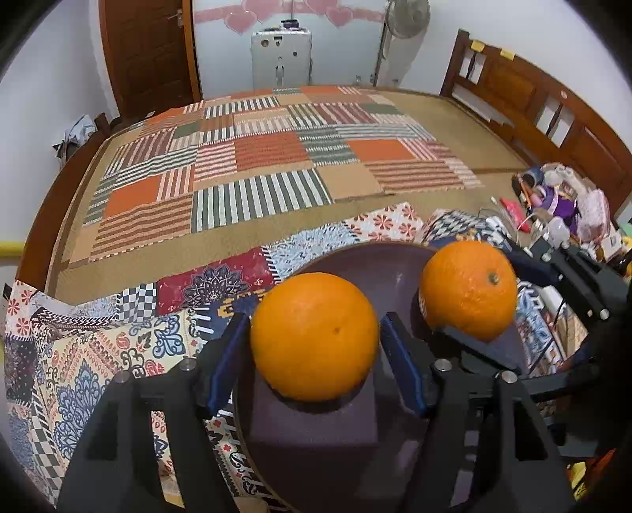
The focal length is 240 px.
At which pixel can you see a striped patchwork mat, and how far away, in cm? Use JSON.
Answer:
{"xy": [257, 166], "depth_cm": 54.4}

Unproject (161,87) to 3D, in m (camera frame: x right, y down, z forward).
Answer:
(-1.466, -1.580, 1.521)

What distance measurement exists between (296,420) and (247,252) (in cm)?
32.6

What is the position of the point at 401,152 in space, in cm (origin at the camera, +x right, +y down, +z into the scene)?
(24.6, -29.5, 63.1)

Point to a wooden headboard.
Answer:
(553,107)

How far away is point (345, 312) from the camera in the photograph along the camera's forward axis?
0.10 metres

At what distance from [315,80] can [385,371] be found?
2.05 m

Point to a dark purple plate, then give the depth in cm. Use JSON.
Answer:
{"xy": [379, 276], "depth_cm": 16.0}

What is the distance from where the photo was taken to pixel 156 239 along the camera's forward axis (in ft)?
1.34

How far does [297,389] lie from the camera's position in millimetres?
94

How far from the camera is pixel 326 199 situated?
1.604 ft

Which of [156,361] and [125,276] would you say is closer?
[156,361]

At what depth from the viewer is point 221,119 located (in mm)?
698

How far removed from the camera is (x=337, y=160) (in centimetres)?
57.3

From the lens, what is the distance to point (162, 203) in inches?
18.40

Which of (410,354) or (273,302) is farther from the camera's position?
(273,302)

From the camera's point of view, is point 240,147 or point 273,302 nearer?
point 273,302

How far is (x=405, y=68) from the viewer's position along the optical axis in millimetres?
1374

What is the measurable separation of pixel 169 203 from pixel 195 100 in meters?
1.49

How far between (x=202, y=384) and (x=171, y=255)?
402 millimetres
